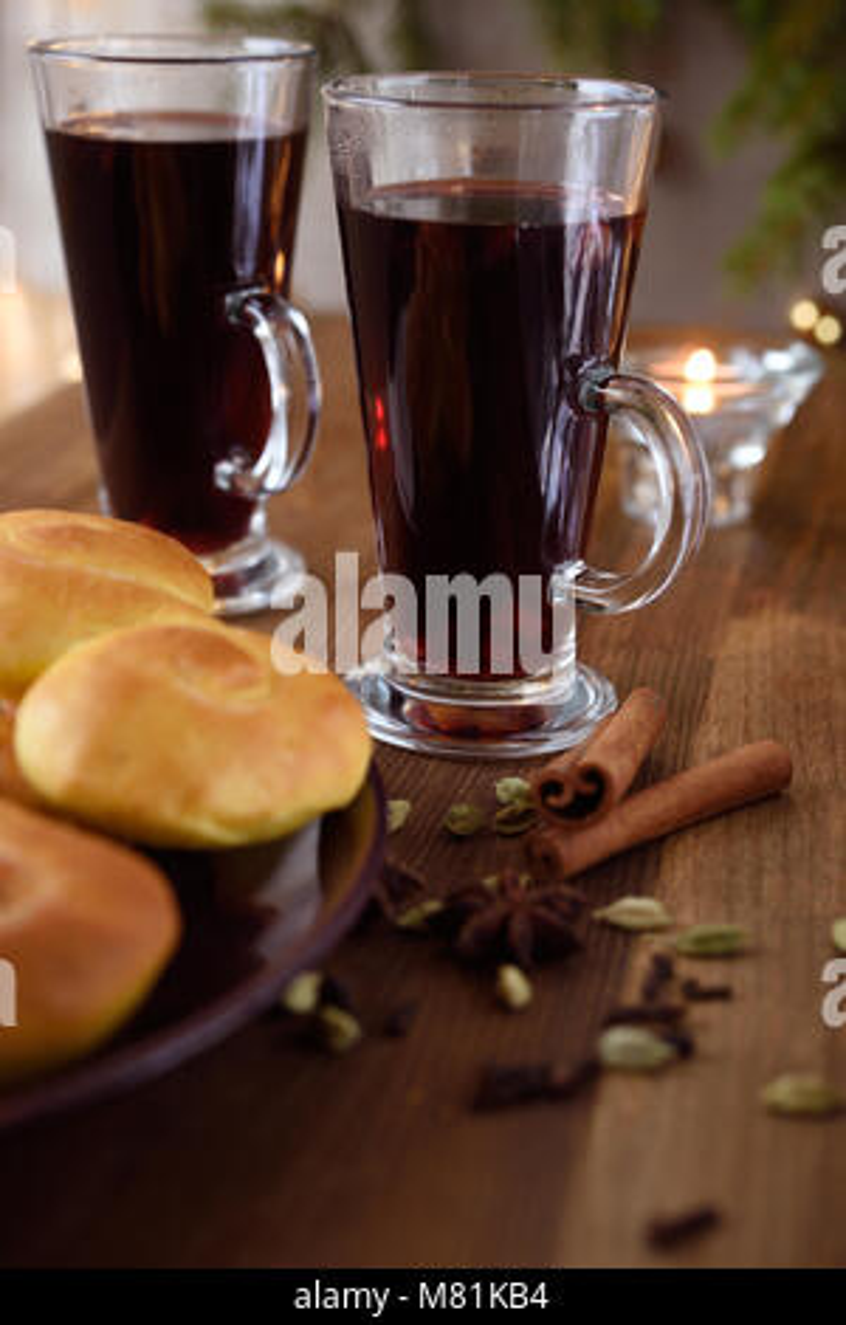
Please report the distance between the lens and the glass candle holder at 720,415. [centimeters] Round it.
70 centimeters

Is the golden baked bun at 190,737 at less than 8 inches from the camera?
no

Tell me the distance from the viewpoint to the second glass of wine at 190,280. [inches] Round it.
24 inches

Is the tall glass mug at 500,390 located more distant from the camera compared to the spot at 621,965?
yes

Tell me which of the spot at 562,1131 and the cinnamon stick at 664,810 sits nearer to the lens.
the spot at 562,1131

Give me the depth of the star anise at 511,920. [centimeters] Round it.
47 centimeters

